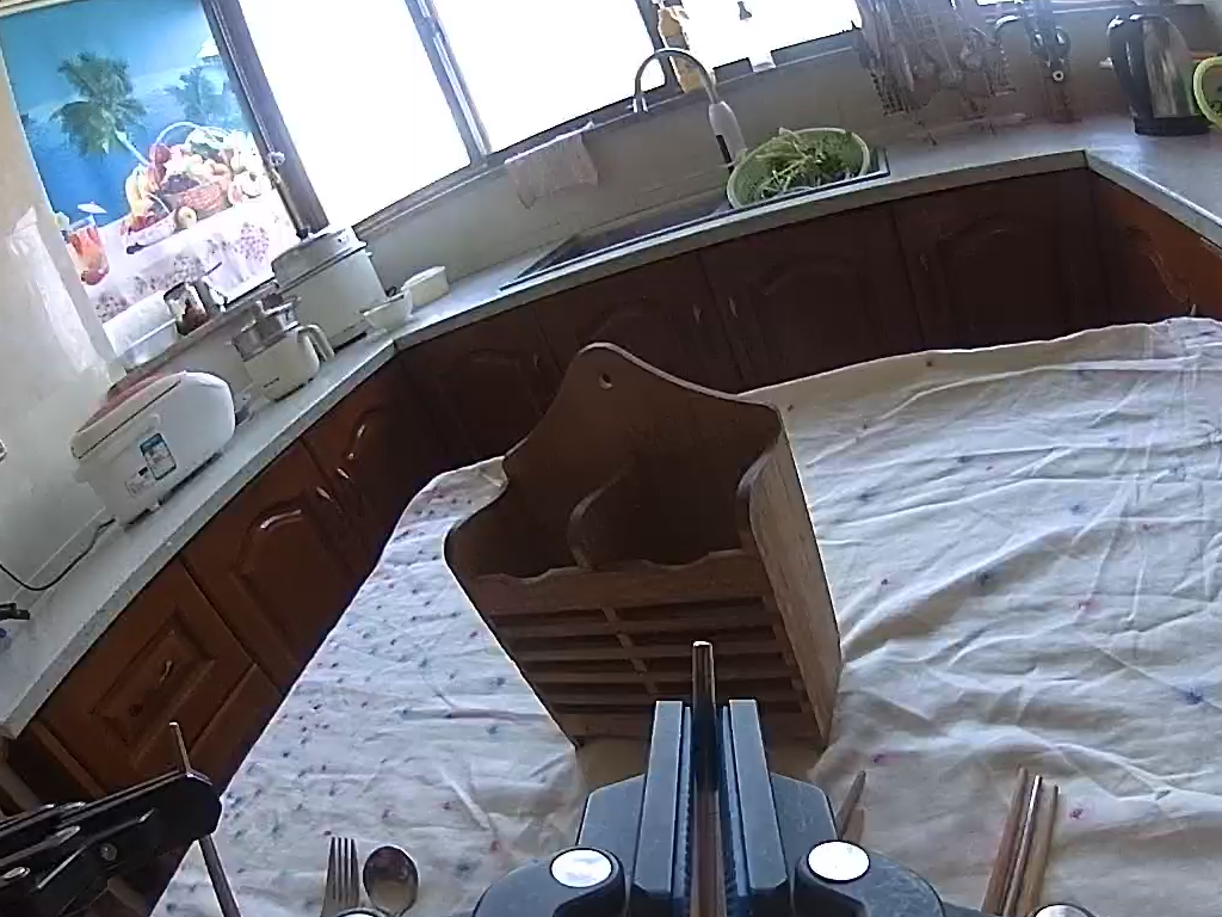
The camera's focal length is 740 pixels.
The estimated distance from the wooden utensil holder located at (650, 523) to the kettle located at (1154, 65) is 124.9 centimetres.
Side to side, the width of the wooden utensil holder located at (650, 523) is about 16.6 centimetres.
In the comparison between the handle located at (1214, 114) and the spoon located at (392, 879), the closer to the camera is the spoon.
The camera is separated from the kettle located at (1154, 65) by 87.7 centimetres.
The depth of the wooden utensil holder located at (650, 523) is 32.7 centimetres.
